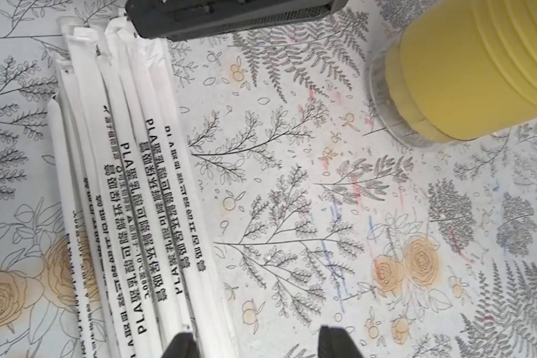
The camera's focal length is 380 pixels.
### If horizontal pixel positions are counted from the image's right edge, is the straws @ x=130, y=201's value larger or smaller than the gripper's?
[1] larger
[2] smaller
[1]

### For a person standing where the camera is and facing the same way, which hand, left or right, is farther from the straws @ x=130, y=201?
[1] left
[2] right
[2]

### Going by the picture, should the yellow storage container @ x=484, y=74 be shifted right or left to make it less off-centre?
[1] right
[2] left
[2]

